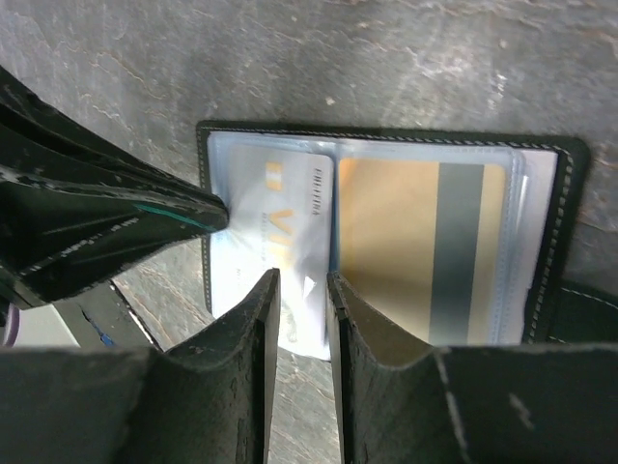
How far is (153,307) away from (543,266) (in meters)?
0.24

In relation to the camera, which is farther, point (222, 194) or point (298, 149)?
point (222, 194)

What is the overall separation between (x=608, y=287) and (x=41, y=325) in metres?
0.51

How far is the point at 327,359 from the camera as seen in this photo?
17.3 centimetres

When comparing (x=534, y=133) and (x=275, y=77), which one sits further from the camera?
(x=275, y=77)

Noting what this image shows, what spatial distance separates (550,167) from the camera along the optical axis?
10.3 cm

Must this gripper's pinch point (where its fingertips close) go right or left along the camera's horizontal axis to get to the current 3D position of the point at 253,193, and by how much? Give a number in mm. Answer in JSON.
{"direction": "left", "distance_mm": 22}

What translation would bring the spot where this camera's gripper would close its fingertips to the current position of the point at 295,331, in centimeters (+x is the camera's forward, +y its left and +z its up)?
(2.3, 0.3, -2.7)

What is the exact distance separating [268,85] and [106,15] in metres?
0.13

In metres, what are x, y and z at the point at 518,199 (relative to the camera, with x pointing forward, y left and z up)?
(0.107, -0.060, 0.010)

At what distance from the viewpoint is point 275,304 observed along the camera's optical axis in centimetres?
12.3

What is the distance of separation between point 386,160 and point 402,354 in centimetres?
7.6

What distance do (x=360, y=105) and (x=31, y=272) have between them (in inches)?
5.25

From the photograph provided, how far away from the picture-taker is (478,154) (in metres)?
0.11

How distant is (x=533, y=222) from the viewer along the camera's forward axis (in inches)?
4.23

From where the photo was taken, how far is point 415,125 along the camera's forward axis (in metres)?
0.12

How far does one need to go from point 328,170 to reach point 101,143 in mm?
85

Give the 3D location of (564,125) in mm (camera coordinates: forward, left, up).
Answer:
(101, -70, 29)

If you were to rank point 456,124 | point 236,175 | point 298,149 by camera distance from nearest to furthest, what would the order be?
point 456,124 < point 298,149 < point 236,175

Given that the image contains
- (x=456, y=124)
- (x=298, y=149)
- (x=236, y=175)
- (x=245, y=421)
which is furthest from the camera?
(x=236, y=175)

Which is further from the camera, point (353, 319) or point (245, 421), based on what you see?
point (353, 319)

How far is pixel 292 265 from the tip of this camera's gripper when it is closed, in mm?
15

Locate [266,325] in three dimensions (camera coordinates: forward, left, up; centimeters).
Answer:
(9.6, 1.1, -2.3)

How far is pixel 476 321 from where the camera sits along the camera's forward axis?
0.12 meters

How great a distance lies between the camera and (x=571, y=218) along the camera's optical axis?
0.345 ft

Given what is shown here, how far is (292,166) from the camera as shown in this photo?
15.1cm

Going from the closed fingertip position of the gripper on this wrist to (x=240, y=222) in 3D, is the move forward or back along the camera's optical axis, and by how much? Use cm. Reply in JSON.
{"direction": "forward", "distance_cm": 2.6}
